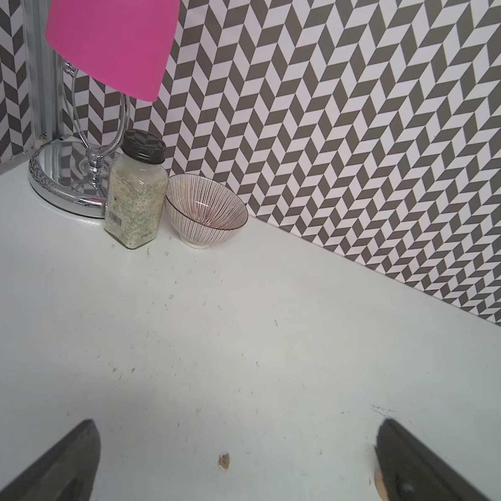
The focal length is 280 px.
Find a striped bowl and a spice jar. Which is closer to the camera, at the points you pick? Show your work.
Striped bowl: at (206, 211), depth ≈ 41.5 cm
Spice jar: at (139, 178), depth ≈ 28.5 cm
Comparison: 28.5 < 41.5
Closer to the camera: spice jar
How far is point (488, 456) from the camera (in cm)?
33.8
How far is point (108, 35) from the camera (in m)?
0.18
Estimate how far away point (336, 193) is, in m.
0.51
